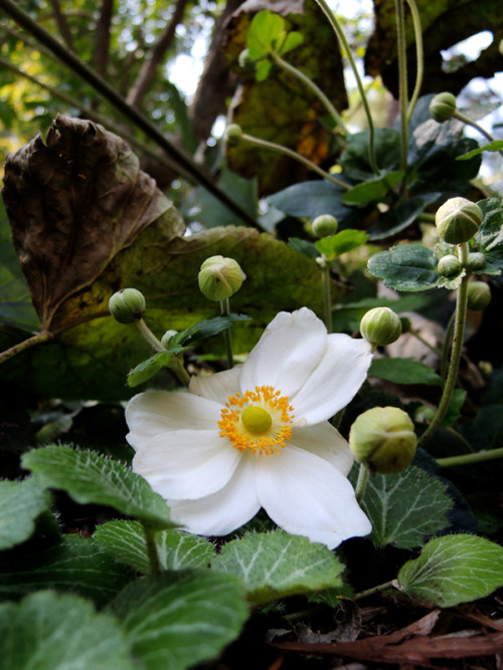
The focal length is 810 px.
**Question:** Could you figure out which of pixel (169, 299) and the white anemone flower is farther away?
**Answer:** Pixel (169, 299).

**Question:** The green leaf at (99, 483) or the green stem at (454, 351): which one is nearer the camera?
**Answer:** The green leaf.

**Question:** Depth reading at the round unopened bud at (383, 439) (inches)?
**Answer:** 7.3 in.

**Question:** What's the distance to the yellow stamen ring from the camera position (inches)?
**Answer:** 9.0 in.

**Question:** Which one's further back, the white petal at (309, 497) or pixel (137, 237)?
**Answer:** Pixel (137, 237).

